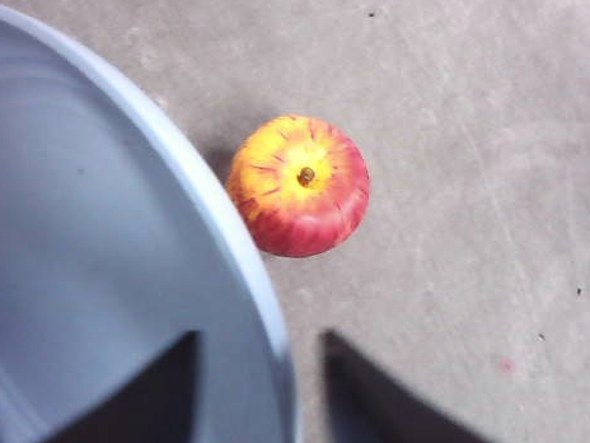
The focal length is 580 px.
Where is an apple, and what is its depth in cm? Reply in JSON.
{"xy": [296, 186], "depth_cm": 28.7}
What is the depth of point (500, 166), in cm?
42.1
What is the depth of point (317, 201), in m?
0.288
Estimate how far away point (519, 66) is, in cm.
46.4
